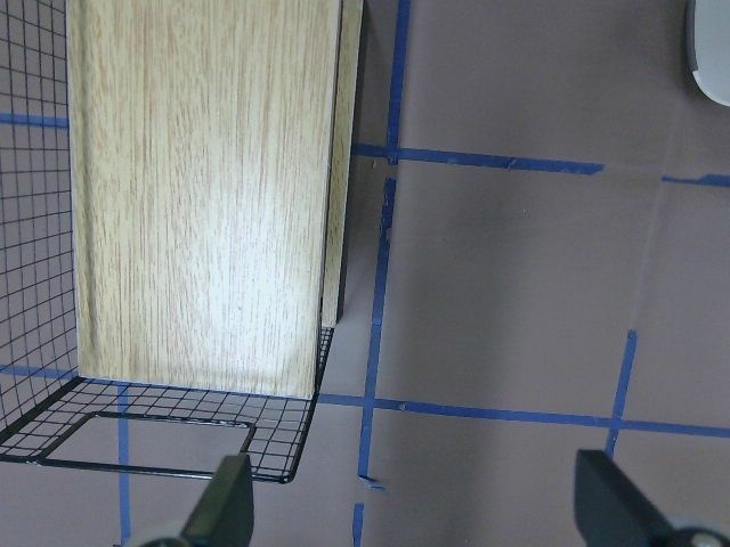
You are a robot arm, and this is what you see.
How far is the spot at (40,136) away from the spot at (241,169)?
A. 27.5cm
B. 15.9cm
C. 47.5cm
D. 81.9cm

A. 27.5cm

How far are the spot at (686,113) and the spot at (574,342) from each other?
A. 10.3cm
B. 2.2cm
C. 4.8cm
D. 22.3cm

D. 22.3cm

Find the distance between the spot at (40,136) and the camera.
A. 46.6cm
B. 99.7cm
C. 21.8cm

A. 46.6cm

